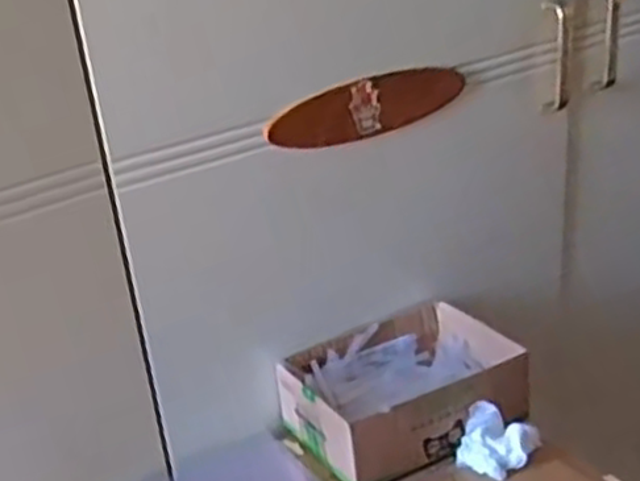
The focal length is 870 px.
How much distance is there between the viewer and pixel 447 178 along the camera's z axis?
864mm

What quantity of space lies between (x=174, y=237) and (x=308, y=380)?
166 mm

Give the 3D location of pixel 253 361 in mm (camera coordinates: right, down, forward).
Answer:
(-63, 114, 805)

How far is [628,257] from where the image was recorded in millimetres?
1392

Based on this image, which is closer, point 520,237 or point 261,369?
point 261,369

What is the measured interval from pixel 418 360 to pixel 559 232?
21.0cm

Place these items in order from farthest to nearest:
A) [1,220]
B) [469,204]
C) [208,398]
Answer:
[469,204] > [208,398] > [1,220]

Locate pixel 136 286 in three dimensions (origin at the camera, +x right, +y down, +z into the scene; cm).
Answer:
(-14.9, 3.8, 69.2)

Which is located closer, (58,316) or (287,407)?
(58,316)

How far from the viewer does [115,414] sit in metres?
0.718

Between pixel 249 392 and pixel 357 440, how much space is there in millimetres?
157

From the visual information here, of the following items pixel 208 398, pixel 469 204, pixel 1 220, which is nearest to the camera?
pixel 1 220

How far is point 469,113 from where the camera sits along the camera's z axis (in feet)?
2.790

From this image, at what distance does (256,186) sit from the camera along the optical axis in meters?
0.777

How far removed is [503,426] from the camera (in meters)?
0.726

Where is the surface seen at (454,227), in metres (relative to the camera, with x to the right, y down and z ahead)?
(0.133, -0.012, 0.876)

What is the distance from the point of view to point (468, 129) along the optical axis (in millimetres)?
855

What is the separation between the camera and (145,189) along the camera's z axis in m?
0.700

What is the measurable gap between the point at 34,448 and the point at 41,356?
0.076m

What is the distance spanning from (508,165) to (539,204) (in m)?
0.055

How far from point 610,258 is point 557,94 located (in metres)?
0.640

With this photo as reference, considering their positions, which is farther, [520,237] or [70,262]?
[520,237]

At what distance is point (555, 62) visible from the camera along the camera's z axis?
2.667 ft
